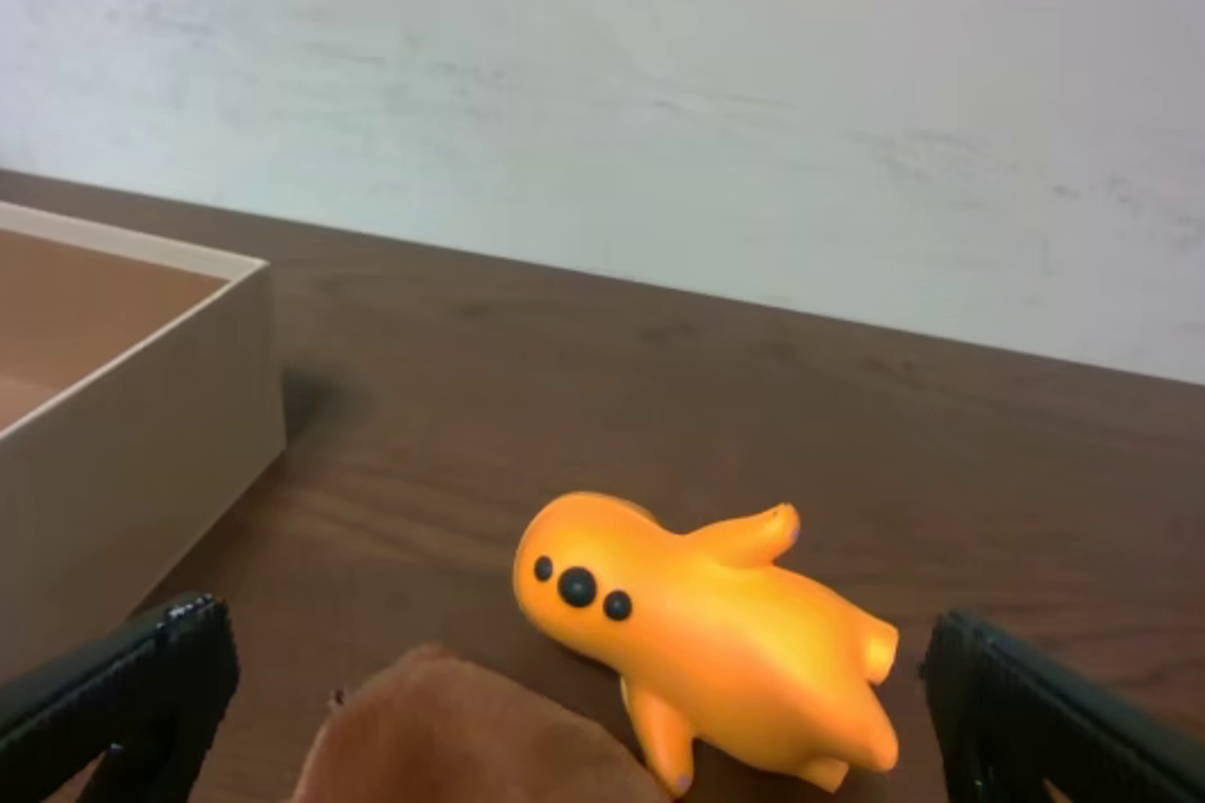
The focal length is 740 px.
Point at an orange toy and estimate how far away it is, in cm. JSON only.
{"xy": [744, 651], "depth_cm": 23.6}
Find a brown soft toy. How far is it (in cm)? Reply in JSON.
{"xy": [439, 735], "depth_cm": 19.3}
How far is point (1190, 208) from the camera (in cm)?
53.0
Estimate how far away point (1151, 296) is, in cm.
56.7
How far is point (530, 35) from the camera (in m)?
0.530
